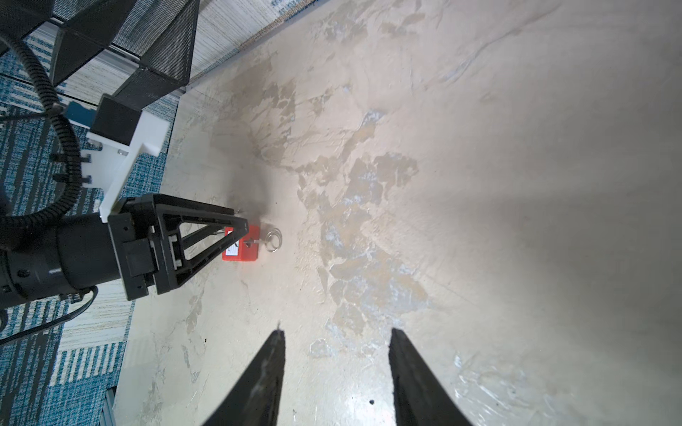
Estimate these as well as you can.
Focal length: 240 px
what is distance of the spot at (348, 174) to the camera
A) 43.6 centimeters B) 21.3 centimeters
B
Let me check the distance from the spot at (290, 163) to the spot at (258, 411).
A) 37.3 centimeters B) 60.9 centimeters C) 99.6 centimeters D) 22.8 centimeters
D
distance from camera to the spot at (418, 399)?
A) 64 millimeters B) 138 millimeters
A
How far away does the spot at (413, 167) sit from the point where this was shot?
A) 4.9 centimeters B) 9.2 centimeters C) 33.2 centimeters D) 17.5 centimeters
D
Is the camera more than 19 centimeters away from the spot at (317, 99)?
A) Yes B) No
A
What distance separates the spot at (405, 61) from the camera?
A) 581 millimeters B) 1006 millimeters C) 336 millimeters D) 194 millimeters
D
